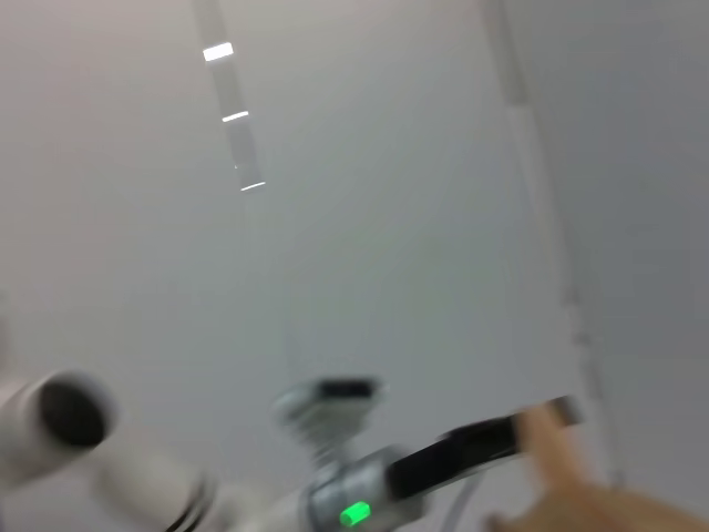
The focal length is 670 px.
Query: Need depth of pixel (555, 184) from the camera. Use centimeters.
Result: 87.6 centimeters
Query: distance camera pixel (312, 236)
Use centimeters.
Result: 88.1 centimeters
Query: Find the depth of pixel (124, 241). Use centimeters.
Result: 86.1 centimeters
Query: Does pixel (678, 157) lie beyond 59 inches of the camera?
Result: no
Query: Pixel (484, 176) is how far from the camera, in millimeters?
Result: 899 millimeters
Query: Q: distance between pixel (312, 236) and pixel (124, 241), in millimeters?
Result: 239 millimeters
